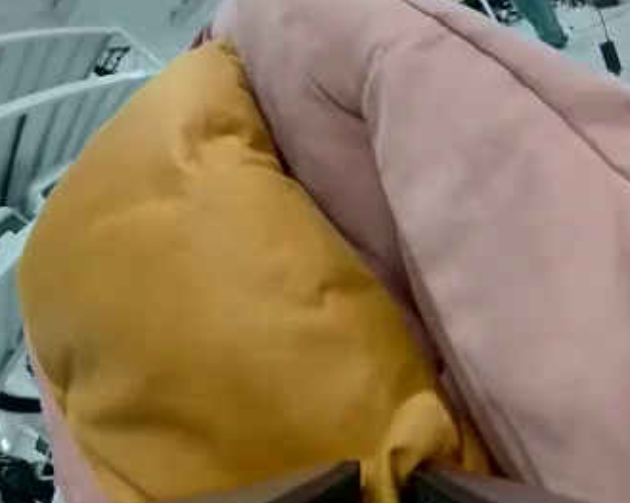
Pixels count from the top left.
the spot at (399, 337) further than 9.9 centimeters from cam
Yes
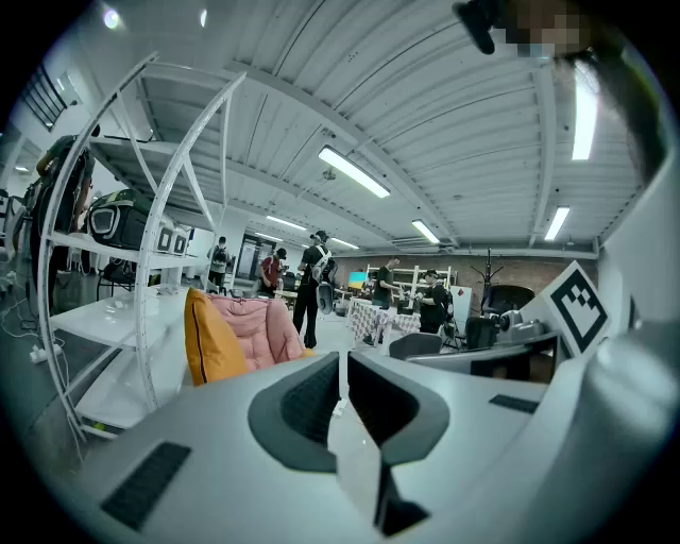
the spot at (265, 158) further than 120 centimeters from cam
Yes
